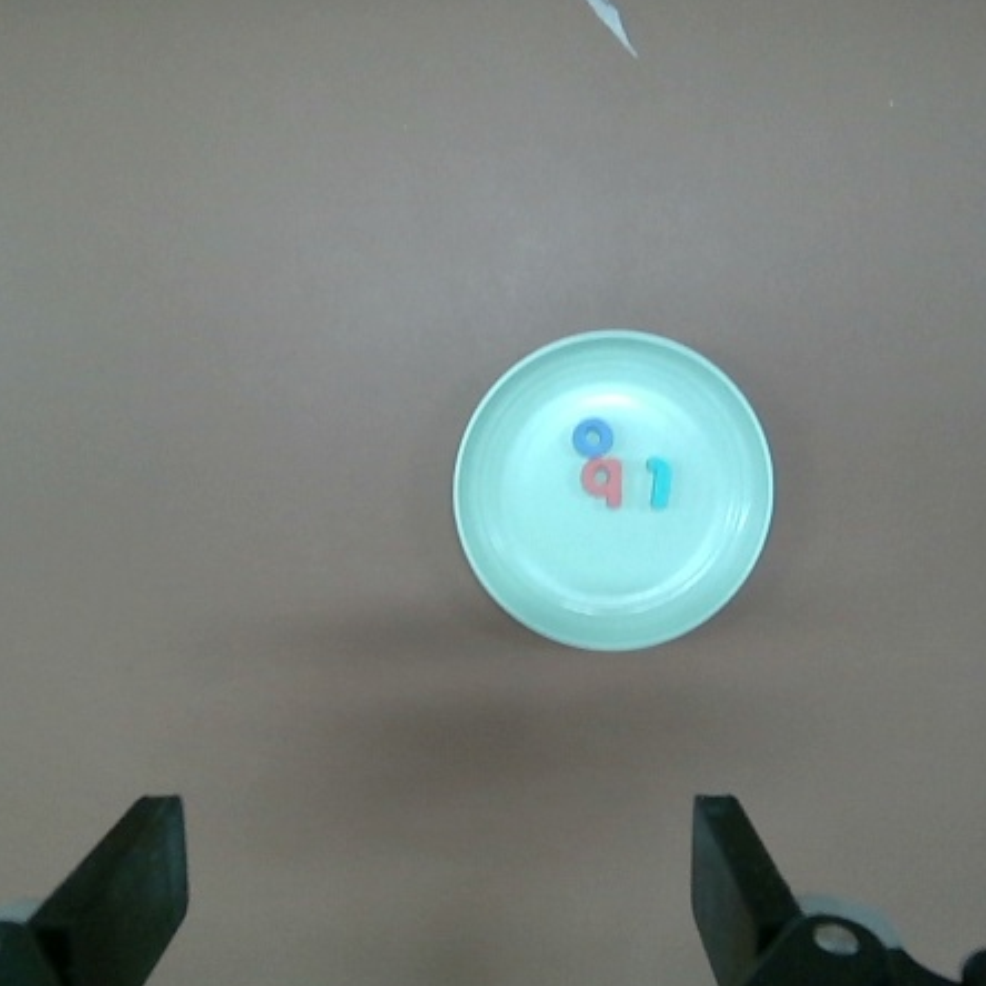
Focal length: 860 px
(1) In which lateral direction, left or right, does the green plate near (534, 549) sit relative to the gripper? Answer in JSON.
Solution: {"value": "right"}
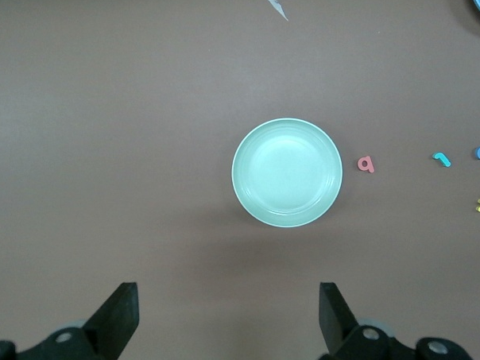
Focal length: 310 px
(2) In which lateral direction, left or right, does the green plate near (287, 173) sit relative to the gripper? Answer in JSON.
Solution: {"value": "right"}
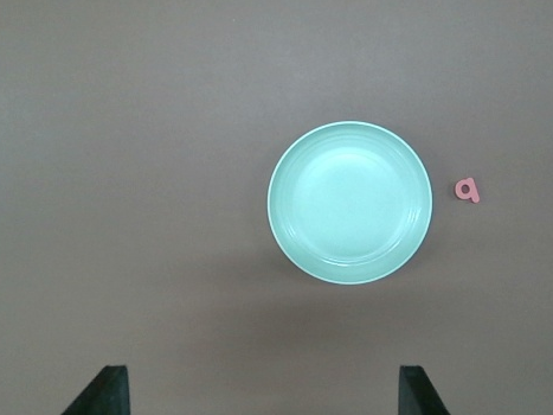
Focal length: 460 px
(3) In which lateral direction, left or right, does the green plate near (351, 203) sit relative to the gripper? Answer in JSON.
Solution: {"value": "right"}
